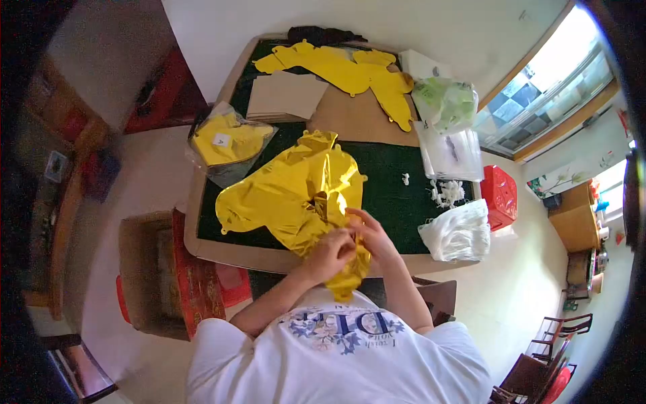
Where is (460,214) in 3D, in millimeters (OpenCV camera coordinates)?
(402, 44, 516)

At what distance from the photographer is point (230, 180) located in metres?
0.510

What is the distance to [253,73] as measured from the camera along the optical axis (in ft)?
1.997

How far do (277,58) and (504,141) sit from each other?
2625 mm

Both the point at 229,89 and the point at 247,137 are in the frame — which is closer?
the point at 247,137

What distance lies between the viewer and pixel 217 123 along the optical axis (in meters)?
0.532

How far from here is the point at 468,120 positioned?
570mm

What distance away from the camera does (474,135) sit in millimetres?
630

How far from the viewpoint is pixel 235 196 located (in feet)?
1.473

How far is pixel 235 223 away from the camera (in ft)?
1.441

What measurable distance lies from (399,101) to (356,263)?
0.573 m

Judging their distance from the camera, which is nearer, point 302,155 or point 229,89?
point 302,155

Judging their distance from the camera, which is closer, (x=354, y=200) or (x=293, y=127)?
(x=354, y=200)

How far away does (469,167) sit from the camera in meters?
0.588

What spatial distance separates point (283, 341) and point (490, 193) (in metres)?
1.220

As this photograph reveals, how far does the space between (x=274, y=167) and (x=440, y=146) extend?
0.541 m

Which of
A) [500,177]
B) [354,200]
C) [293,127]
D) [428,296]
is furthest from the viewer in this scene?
[500,177]

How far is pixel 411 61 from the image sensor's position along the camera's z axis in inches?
27.64

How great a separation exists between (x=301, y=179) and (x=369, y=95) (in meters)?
0.408

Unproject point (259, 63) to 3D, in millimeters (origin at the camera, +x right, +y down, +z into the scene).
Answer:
(-246, -514, 627)

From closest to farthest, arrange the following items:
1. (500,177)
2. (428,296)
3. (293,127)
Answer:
(293,127) → (428,296) → (500,177)

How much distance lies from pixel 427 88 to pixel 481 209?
48.0 centimetres

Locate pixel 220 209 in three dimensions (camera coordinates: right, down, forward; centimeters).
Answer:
(-24.2, 2.3, 43.7)
